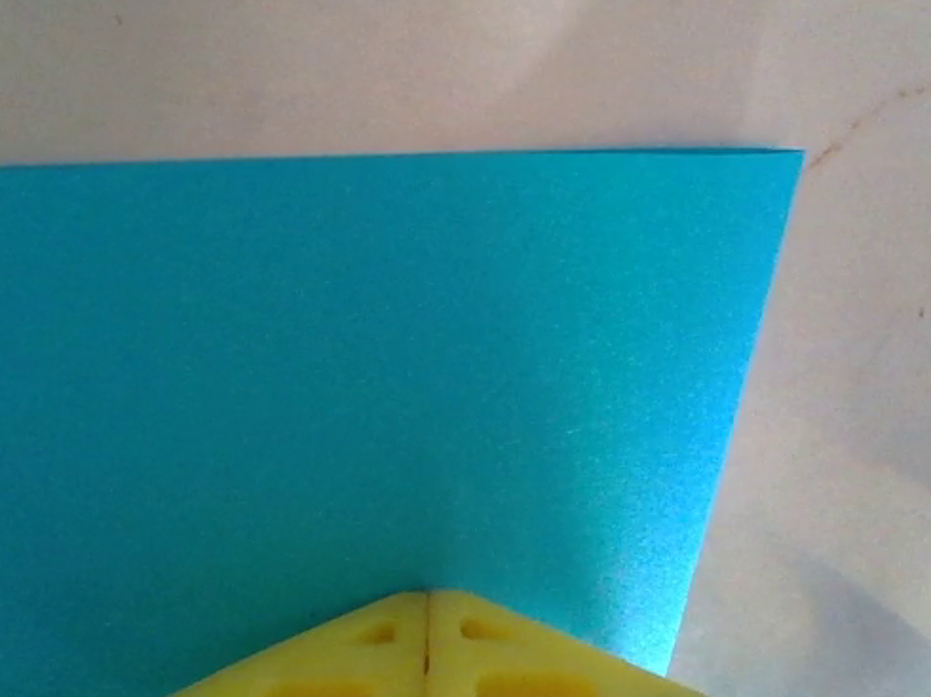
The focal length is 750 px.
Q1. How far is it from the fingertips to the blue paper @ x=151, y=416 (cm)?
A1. roughly 4.7 cm

